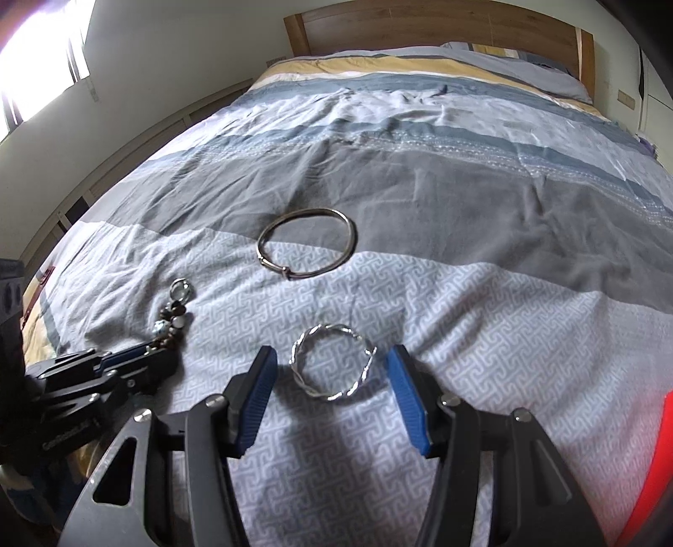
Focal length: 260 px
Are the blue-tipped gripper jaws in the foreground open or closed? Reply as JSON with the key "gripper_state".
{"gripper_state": "open"}
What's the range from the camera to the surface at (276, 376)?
4.6in.
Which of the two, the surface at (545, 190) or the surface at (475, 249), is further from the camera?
The surface at (545, 190).
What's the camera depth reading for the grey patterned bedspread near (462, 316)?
4.5in.
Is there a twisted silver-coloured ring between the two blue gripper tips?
Yes, there is.
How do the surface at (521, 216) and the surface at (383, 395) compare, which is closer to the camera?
The surface at (383, 395).
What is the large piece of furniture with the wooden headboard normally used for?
It is normally used for sleeping or resting on.
